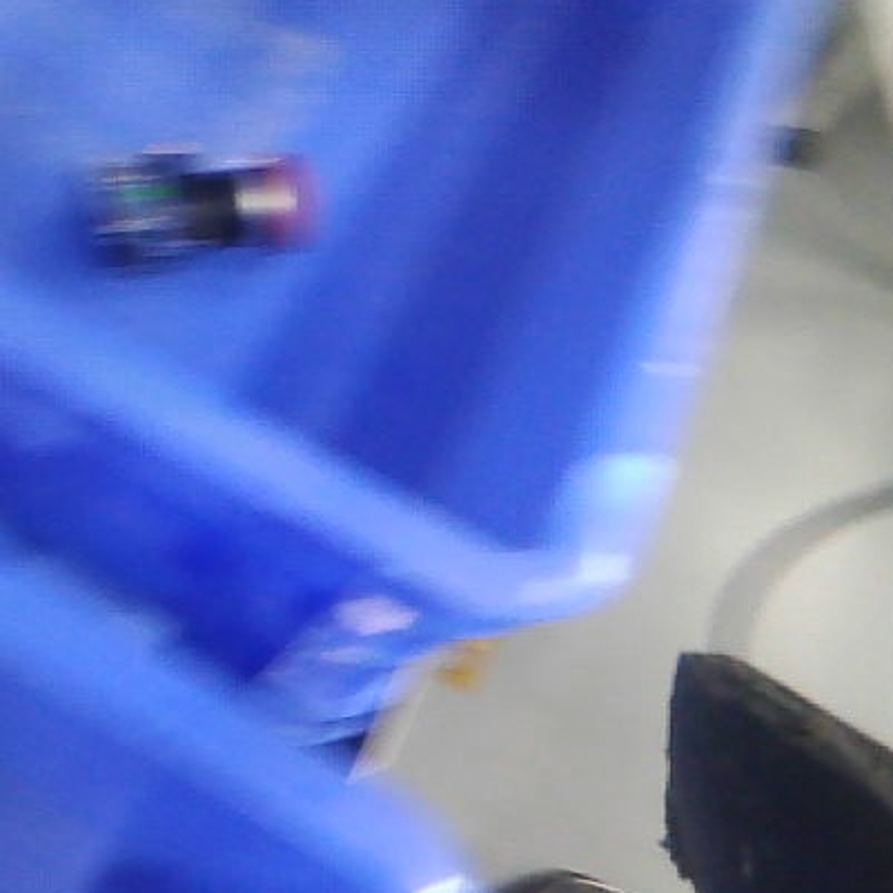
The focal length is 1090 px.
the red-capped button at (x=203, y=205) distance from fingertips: 0.313m
